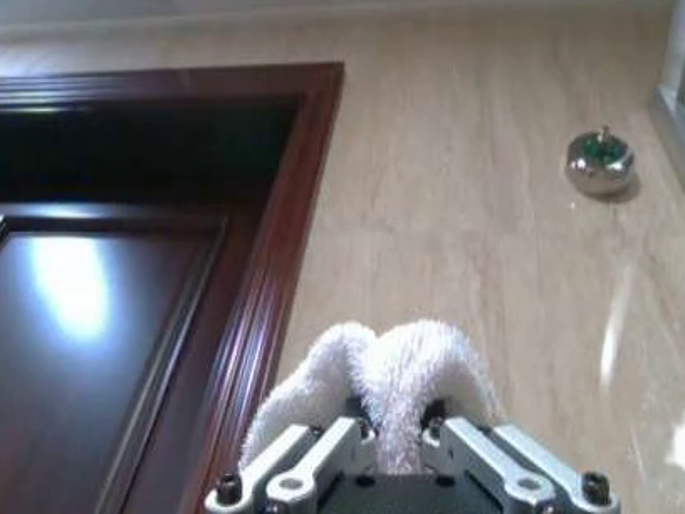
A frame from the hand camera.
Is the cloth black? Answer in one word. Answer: No
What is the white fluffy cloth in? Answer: The white fluffy cloth is in the gripper's jaws.
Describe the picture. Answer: A gripper holds a white fluffy cloth in front of a beige, marble-like wall with a dark reddish-brown wooden frame and panel on the left and a round shiny metal fitting on the right.
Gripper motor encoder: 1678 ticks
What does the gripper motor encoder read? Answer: The gripper motor encoder reads 1678 ticks.
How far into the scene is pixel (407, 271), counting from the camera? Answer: In camera coordinates, pixel (407, 271) has a depth of 68.6 centimetres.
